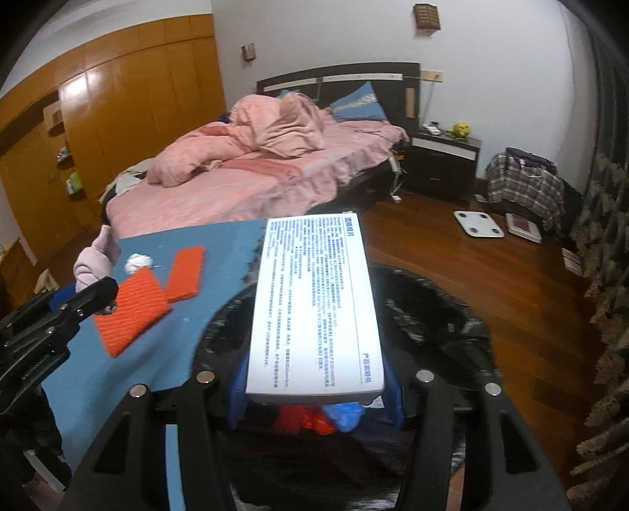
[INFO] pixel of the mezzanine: can't see any mezzanine
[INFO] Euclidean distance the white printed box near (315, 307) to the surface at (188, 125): 3672 millimeters
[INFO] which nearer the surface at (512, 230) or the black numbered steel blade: no black numbered steel blade in view
